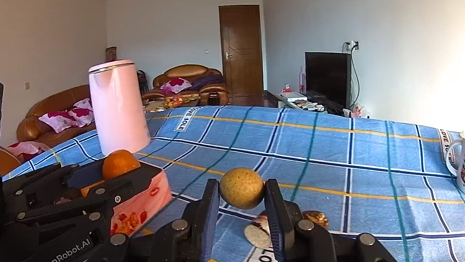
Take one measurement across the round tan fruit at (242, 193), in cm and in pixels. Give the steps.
Actual span ≈ 2.4 cm
Edges: (242, 167), (242, 209)
Apparent span = 209 - 167 = 42 px
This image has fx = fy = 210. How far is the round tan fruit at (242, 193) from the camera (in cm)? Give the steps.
Distance = focal length × actual span / apparent span = 210 × 2.4 / 42 = 12.0 cm
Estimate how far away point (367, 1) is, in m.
1.107
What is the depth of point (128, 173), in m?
0.136
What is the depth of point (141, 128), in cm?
46.3
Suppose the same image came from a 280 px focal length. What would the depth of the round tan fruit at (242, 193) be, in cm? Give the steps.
Distance = focal length × actual span / apparent span = 280 × 2.4 / 42 = 16.0 cm
